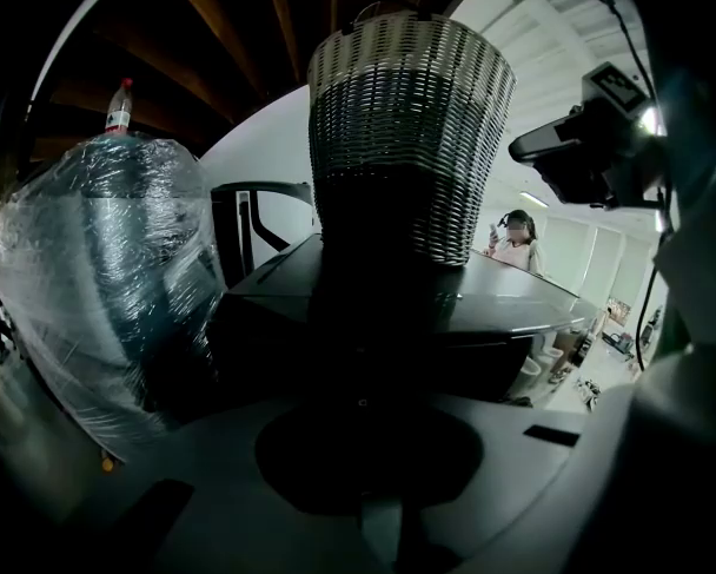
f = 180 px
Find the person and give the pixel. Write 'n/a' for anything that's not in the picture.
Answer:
(x=515, y=239)
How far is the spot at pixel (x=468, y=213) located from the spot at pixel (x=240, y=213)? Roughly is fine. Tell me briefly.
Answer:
Close to 1003 millimetres.
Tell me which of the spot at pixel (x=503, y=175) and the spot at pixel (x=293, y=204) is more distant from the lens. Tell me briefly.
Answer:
I think the spot at pixel (x=503, y=175).
